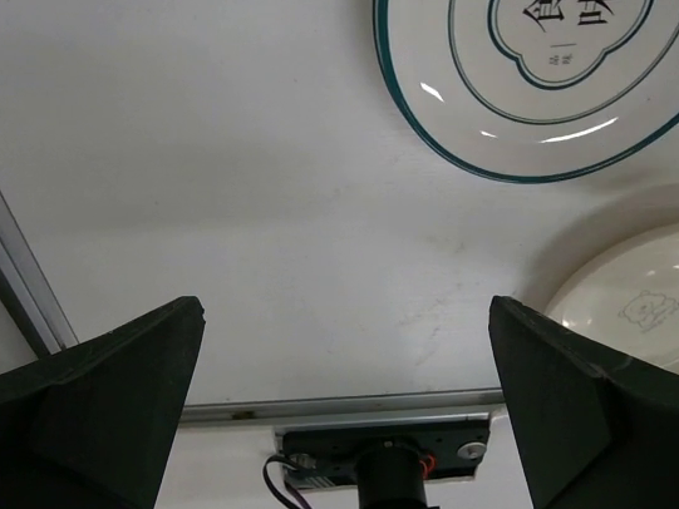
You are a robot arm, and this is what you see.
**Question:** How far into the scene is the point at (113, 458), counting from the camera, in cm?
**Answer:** 9.9

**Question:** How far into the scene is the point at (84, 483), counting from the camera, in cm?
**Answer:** 8.9

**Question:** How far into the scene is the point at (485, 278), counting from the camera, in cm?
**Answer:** 35.1

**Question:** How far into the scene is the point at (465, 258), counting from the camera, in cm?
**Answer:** 34.0

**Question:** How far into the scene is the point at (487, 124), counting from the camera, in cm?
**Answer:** 27.0

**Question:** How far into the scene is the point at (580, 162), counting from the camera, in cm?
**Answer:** 27.3

